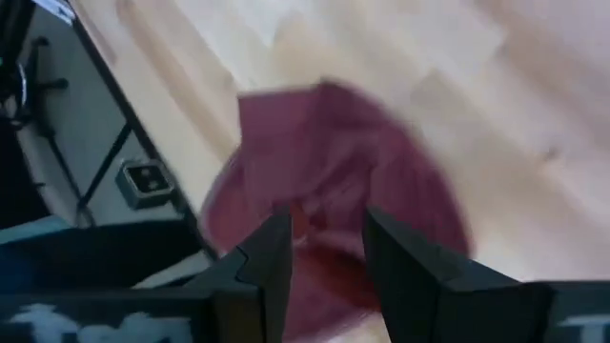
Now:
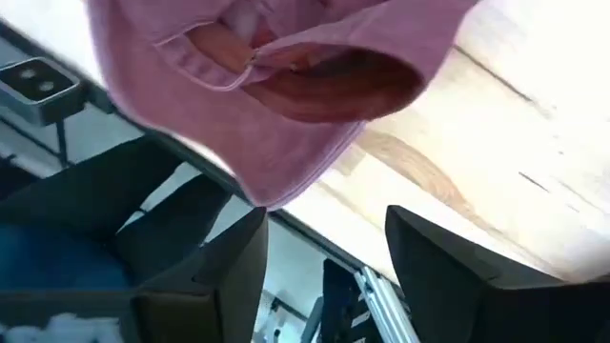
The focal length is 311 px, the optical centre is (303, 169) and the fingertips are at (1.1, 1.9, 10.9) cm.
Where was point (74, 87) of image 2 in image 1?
[169, 190]
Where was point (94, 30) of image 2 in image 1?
[217, 182]
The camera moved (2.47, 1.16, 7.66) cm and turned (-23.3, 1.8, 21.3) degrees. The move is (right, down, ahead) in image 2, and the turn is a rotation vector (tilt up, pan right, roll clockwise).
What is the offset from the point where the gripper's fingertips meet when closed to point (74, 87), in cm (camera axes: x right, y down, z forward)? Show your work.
Same point in image 1: (169, 190)
Lens distortion: small
With the camera's turn undone = (169, 190) rotated by (23.3, -1.8, -21.3) degrees = (148, 115)
Disparity in x = 148 - 74 = 74 px
Pixels from centre = 148 - 303 = -155 px
Depth = (focal length * move right - pixels from centre * move ahead) / disparity = (311 * 2.47 - (-155) * 7.66) / 74 = (768.17 - (-1187.3)) / 74 = 1955.47 / 74 = 26.4 cm
Right of the camera: about -19.7 cm
Down from the camera: about -7.1 cm
Offset = (right, down, depth) - fingertips = (-19.7, -7.1, 26.4) - (1.1, 1.9, 10.9) = (-20.8, -9.0, 15.5) cm
Would closing now pinch that exact spot? no
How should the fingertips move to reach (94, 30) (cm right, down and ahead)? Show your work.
Same point in image 1: (217, 182)
Lens distortion: small
With the camera's turn undone = (217, 182) rotated by (23.3, -1.8, -21.3) degrees = (189, 88)
Disparity in x = 189 - 94 = 95 px
Pixels from centre = 189 - 303 = -114 px
Depth = (focal length * move right - pixels from centre * move ahead) / disparity = (311 * 2.47 - (-114) * 7.66) / 95 = (768.17 - (-873.24)) / 95 = 1641.41 / 95 = 17.3 cm
Right of the camera: about -11.8 cm
Down from the camera: about -7.8 cm
Offset = (right, down, depth) - fingertips = (-11.8, -7.8, 17.3) - (1.1, 1.9, 10.9) = (-12.9, -9.7, 6.4) cm
Would closing now pinch that exact spot? no
